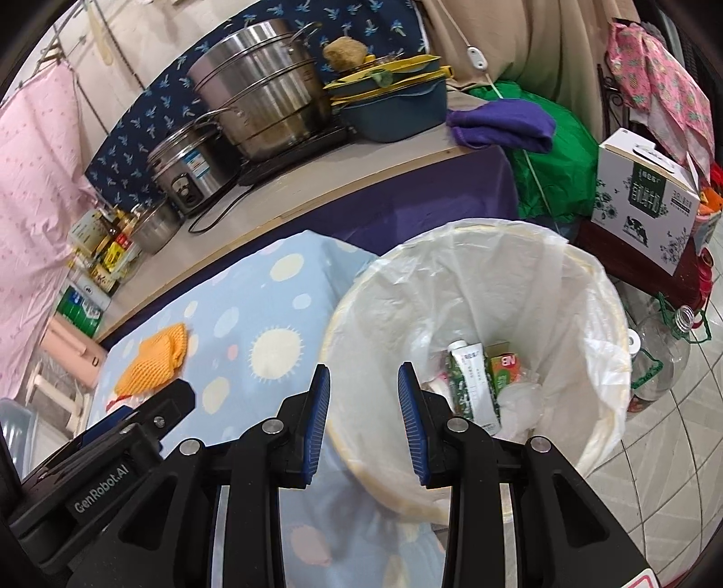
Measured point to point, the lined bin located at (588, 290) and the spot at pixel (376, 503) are 22.9 cm apart.
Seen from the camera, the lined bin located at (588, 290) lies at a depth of 16.3 cm.
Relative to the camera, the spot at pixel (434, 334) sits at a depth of 33.7 cm.
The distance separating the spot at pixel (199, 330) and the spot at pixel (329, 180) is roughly 31.3 cm.
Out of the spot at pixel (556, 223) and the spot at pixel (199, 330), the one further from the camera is the spot at pixel (556, 223).
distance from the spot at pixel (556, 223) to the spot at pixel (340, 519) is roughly 73.2 cm
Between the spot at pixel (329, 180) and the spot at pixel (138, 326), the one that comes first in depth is the spot at pixel (329, 180).
